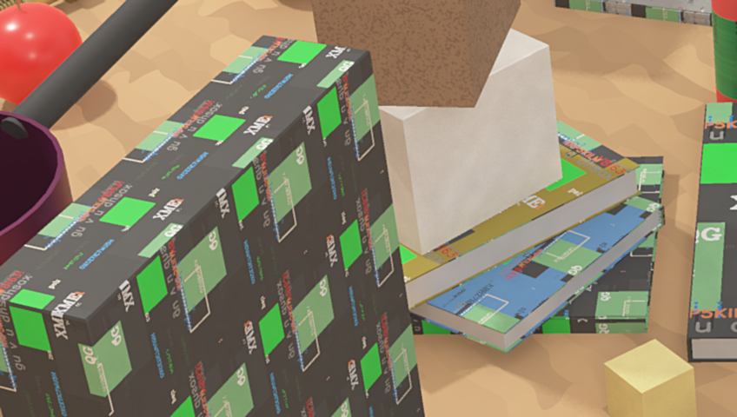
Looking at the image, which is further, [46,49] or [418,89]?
[46,49]

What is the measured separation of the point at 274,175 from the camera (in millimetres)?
790

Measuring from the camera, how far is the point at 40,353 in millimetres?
724

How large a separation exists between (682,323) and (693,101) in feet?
0.759

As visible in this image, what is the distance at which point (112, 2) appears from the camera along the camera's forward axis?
1543mm

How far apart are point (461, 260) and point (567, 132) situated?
0.129 metres

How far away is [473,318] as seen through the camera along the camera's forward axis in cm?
111.2

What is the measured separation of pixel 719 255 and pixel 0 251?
377mm

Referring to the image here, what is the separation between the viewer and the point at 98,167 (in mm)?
1345

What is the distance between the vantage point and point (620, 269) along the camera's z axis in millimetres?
1155

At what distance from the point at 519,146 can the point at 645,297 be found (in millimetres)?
105

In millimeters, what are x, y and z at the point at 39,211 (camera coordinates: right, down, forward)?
(-172, 2, 1126)

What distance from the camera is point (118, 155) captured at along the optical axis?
1.354 m

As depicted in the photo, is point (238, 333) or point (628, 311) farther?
point (628, 311)

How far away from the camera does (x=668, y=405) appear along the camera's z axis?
3.420ft

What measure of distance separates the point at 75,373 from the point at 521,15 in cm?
77.1

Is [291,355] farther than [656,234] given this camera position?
No

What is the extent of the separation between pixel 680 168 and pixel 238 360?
1.712 ft

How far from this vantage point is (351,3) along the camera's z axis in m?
1.074

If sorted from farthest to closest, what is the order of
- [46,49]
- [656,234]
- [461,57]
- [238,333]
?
[46,49]
[656,234]
[461,57]
[238,333]

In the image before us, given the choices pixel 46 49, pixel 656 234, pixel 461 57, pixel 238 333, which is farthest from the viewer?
pixel 46 49

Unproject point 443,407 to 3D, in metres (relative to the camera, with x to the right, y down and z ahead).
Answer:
(0.038, 0.100, 1.091)

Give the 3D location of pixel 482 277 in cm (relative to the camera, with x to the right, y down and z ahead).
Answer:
(6.1, 3.7, 114.2)
